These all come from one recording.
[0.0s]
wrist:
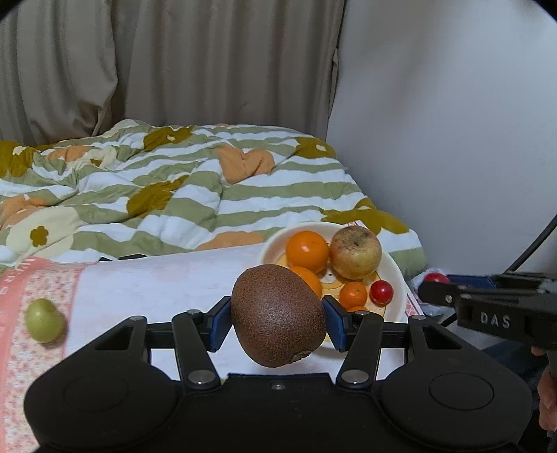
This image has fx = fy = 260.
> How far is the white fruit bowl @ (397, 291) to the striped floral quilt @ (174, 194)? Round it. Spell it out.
fifty-nine centimetres
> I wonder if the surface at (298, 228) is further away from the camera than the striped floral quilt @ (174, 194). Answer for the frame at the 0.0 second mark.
no
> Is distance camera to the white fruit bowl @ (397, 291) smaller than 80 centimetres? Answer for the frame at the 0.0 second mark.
yes
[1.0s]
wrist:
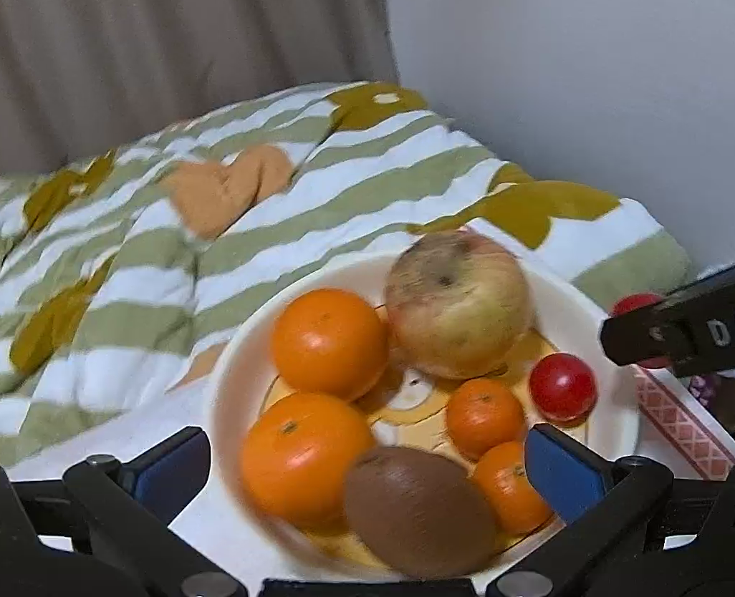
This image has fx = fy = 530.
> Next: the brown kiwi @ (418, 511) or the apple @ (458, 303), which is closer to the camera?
the brown kiwi
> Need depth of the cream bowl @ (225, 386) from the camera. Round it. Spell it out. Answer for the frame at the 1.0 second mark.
twenty-five centimetres
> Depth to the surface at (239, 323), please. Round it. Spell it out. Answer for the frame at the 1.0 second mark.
sixty-one centimetres
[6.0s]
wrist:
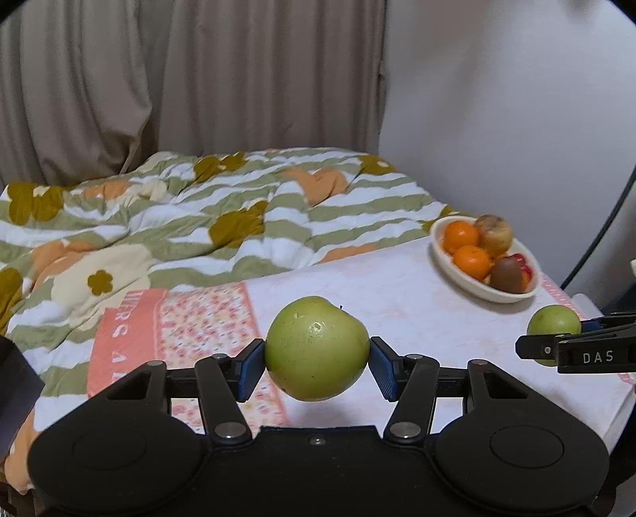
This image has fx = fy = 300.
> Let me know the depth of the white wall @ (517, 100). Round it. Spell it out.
sixty-six centimetres
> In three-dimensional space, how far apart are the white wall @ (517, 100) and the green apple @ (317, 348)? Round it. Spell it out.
one hundred two centimetres
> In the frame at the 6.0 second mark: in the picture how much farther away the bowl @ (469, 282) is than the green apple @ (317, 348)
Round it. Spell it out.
twenty-two centimetres
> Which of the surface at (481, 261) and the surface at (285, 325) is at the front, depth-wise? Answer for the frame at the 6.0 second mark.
the surface at (285, 325)
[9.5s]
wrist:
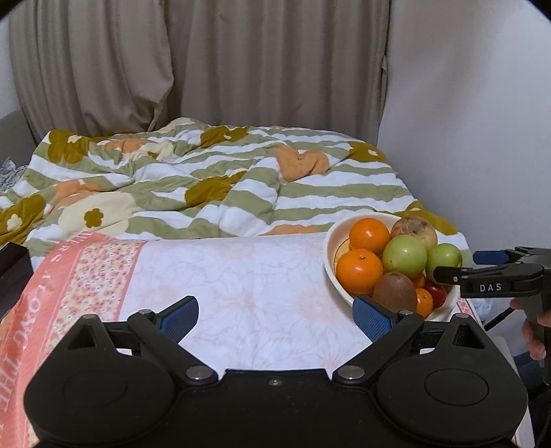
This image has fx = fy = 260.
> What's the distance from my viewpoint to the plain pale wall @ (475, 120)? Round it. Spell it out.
fifty-nine centimetres
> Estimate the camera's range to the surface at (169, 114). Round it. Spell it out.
one hundred eighteen centimetres
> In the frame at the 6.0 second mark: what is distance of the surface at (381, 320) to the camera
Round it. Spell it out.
thirty-three centimetres
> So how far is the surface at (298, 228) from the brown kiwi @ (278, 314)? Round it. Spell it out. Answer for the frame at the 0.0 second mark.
twenty-five centimetres
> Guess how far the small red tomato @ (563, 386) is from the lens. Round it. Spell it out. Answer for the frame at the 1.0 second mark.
twenty-two centimetres
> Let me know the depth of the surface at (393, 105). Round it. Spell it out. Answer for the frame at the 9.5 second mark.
one hundred six centimetres
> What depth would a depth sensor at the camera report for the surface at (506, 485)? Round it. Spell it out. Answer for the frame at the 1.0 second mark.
nineteen centimetres
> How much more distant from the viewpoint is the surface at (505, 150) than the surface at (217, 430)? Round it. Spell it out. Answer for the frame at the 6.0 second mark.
seventy-two centimetres
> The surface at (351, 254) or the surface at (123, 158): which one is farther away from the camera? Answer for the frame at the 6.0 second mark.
the surface at (123, 158)
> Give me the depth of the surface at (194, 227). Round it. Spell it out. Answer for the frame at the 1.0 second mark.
seventy-four centimetres
